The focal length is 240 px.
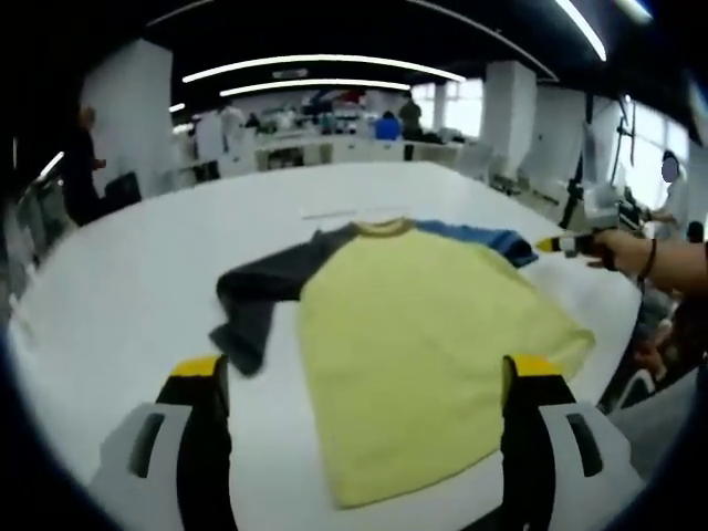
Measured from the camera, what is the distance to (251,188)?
29.46 inches

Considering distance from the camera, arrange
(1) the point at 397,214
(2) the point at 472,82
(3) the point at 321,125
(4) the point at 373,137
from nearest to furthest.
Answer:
(1) the point at 397,214, (4) the point at 373,137, (2) the point at 472,82, (3) the point at 321,125

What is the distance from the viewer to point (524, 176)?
111.99 inches

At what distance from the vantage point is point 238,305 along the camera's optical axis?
26.3cm

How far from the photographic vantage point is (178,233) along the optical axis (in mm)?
463

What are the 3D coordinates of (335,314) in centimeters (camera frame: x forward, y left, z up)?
(27.6, 3.2, -6.7)

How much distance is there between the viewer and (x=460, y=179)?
0.90 meters

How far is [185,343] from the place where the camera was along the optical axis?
21.7cm

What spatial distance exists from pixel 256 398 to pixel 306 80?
655.9 cm

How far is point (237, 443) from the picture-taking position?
136 mm

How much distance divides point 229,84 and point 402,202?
6346 millimetres

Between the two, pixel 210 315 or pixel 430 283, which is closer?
pixel 210 315

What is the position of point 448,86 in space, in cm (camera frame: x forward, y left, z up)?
(434.1, -211.6, 422.8)

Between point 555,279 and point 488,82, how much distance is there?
4.90 meters

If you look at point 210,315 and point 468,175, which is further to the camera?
point 468,175

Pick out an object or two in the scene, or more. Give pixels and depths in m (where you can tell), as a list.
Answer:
- big white worktop (134, 277)
- grey sleeve (259, 299): 0.283 m

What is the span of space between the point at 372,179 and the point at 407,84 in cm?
634.8

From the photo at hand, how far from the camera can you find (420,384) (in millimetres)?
198
